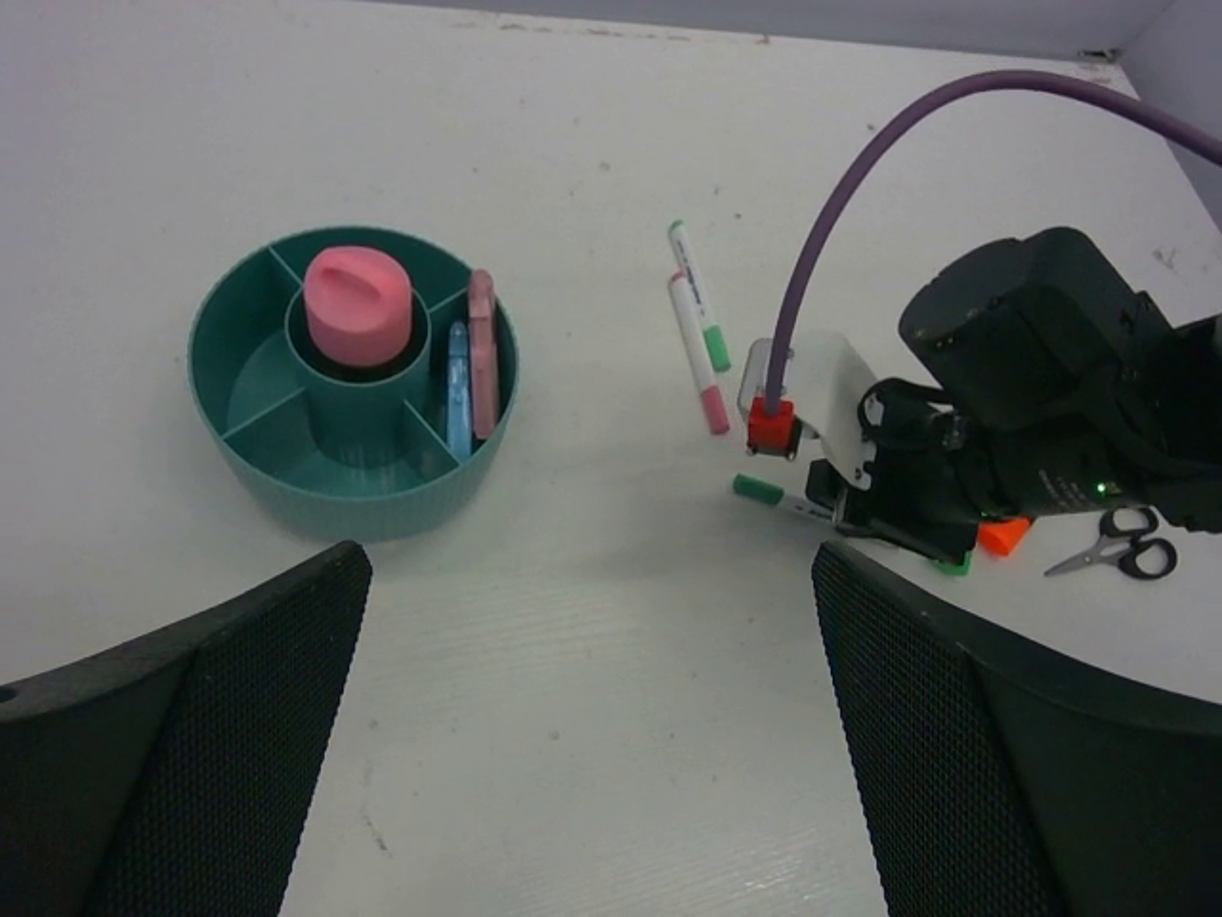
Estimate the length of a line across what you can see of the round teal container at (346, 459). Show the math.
Physical size ≈ 14.7 cm
Edges: (191, 384), (516, 384)
Size in the image = 516 - 191 = 325 px
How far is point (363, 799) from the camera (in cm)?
35.9
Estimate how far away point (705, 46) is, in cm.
64.4
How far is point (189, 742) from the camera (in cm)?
8.9
